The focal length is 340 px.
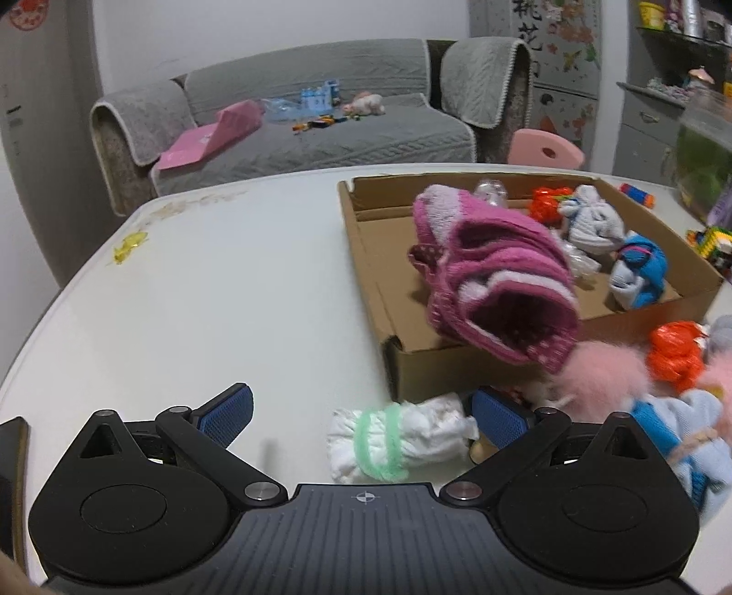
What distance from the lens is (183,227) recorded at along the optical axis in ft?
1.271

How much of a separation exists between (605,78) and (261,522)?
1771 millimetres

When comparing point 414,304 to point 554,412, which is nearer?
point 554,412

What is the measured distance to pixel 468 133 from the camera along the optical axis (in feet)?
3.301

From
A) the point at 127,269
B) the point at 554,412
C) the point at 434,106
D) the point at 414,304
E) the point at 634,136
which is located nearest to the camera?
the point at 554,412

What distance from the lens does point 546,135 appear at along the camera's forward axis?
0.736m

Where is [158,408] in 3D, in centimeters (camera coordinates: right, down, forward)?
(-13.5, 6.4, 18.8)

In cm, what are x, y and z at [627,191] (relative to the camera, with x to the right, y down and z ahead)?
(43.0, -19.7, 41.3)

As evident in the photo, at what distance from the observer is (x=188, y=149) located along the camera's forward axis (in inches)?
38.95

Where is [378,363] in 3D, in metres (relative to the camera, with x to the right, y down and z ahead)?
(0.008, 0.032, 0.211)

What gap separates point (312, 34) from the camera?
48.59 inches

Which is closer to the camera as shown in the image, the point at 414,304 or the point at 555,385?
the point at 555,385

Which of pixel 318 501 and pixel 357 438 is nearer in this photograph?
pixel 318 501

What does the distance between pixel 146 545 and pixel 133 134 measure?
1.326 m

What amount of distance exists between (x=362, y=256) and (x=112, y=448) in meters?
0.170

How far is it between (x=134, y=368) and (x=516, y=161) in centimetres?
100.2

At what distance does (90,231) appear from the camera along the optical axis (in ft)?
4.450

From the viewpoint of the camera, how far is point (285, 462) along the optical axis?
0.163m

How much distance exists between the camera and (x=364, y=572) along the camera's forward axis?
1.52 inches

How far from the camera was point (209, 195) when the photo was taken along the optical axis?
0.463 m

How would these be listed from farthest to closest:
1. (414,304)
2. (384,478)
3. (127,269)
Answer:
(127,269) > (414,304) > (384,478)

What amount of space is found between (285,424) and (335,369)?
0.048m

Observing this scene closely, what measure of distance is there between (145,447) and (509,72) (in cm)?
123.1
